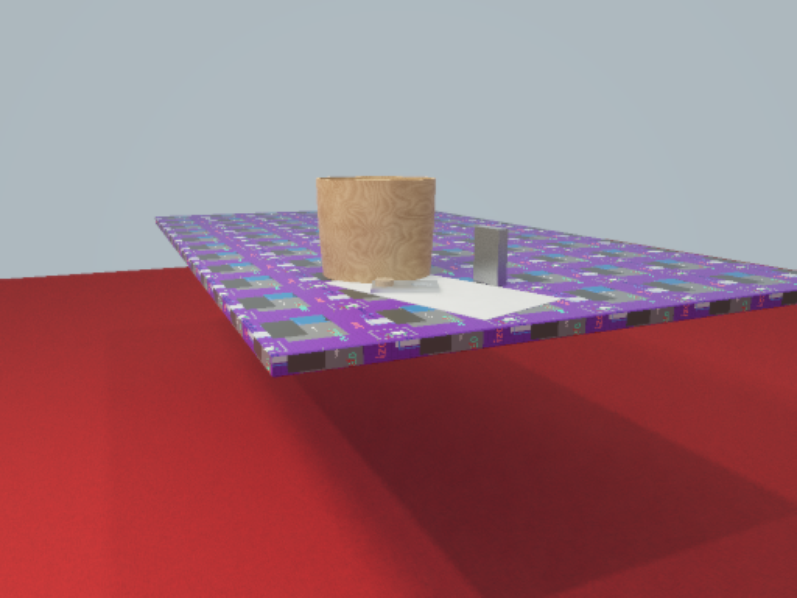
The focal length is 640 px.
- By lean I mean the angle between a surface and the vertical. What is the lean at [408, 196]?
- 1 deg
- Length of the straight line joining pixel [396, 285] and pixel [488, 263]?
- 180 millimetres
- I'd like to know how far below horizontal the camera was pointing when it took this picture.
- 13 deg
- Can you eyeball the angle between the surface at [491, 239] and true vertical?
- 0 deg
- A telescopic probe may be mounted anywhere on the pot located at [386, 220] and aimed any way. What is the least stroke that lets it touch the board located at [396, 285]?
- 13 millimetres
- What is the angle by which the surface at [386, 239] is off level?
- 87 deg
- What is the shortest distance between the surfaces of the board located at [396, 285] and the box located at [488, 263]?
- 82 millimetres
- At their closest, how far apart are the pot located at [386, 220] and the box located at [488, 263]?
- 88 millimetres
